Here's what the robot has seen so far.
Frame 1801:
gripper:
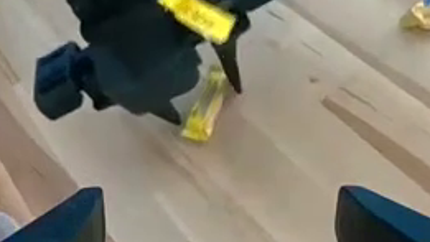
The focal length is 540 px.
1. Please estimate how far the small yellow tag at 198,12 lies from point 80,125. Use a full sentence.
The distance from the small yellow tag at 198,12 to point 80,125 is 19.0 centimetres.
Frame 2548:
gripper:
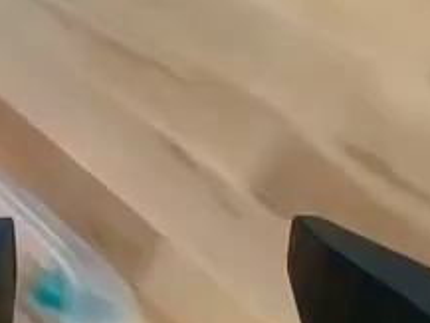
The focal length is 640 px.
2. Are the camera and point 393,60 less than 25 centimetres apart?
No
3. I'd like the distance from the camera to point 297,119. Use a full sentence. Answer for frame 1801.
Measured from the camera, point 297,119 is 38.9 centimetres away.
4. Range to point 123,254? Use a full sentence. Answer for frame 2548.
Along the camera's viewing axis, point 123,254 is 35.2 centimetres out.
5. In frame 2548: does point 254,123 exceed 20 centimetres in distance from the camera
Yes
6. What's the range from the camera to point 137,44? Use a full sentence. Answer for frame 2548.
Looking through the camera, point 137,44 is about 38.3 centimetres away.
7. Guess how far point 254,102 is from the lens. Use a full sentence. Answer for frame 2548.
Seen from the camera, point 254,102 lies at a depth of 34.9 centimetres.
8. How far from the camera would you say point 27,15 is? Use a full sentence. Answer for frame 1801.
The image puts point 27,15 at a depth of 53.7 centimetres.
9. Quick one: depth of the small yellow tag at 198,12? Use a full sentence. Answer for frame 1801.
The distance between the camera and the small yellow tag at 198,12 comes out to 30.9 centimetres.
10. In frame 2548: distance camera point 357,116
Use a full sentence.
From the lens, point 357,116 is about 33.0 centimetres away.
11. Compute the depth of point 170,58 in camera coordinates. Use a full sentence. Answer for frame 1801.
The image puts point 170,58 at a depth of 28.9 centimetres.
